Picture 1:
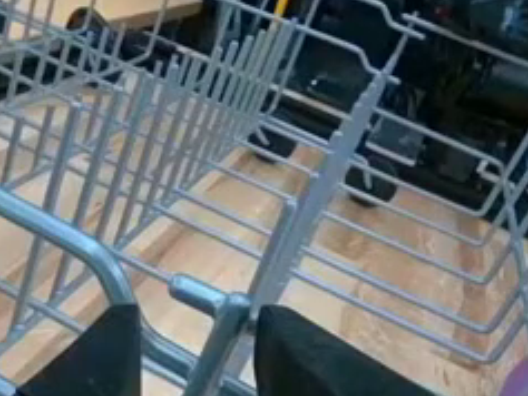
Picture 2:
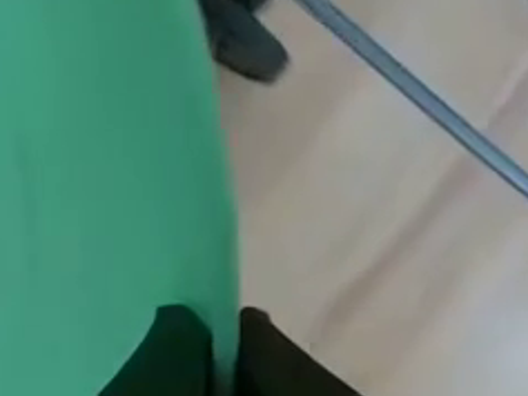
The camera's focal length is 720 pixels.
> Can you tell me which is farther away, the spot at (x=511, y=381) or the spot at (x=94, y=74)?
the spot at (x=511, y=381)
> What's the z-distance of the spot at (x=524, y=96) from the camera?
around 288 mm
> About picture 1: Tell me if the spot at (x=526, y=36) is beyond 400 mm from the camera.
yes
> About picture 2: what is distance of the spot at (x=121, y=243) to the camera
around 112 mm
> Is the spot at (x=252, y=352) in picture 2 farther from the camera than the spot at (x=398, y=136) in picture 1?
no
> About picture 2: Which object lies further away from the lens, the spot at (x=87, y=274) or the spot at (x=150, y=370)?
the spot at (x=87, y=274)
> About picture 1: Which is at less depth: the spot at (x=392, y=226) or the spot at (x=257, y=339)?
the spot at (x=257, y=339)
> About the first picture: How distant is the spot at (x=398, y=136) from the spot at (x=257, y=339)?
around 673 mm
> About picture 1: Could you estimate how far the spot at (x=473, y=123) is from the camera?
around 744 mm
